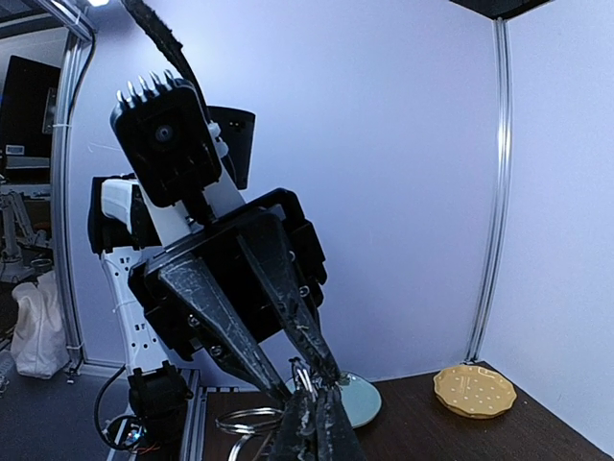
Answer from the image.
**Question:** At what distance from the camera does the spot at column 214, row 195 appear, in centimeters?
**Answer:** The camera is 16.2 centimeters from the spot at column 214, row 195.

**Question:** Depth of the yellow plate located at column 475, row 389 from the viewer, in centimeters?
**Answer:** Roughly 60.4 centimeters.

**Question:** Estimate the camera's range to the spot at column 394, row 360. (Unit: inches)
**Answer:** About 30.0 inches.

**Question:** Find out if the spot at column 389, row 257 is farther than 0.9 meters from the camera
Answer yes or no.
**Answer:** no

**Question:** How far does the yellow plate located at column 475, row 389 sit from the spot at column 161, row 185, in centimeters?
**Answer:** My estimate is 74.6 centimeters.

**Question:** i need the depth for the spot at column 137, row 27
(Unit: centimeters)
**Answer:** Close to 51.1 centimeters.

